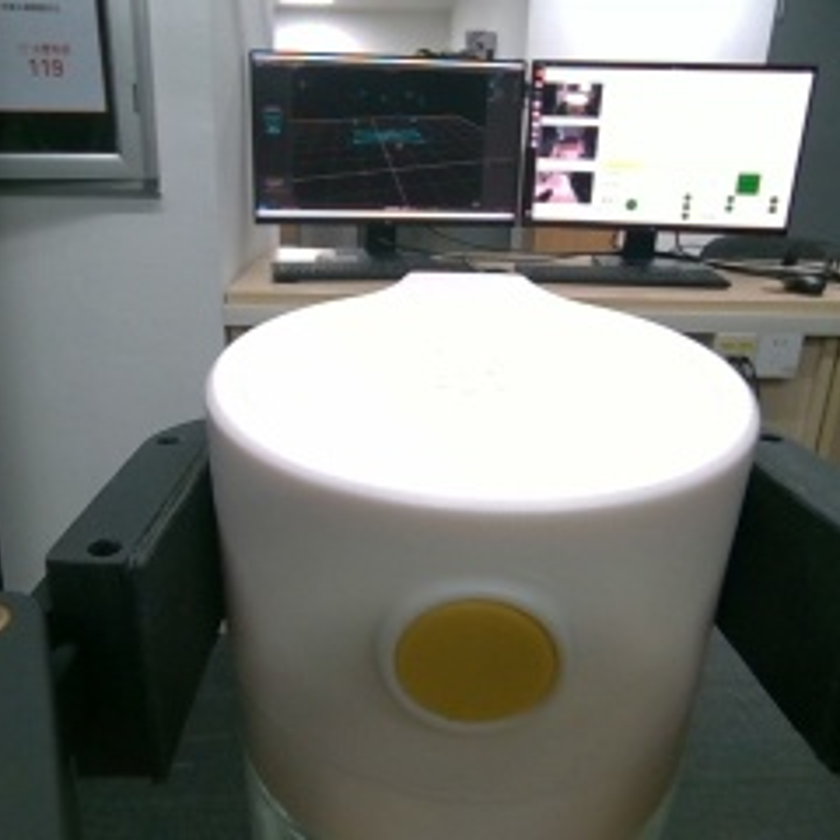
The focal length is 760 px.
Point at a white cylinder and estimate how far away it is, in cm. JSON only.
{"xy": [477, 579], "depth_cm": 6.4}
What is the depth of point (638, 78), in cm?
152.3
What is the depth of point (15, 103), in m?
1.225
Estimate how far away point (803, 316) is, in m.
1.339
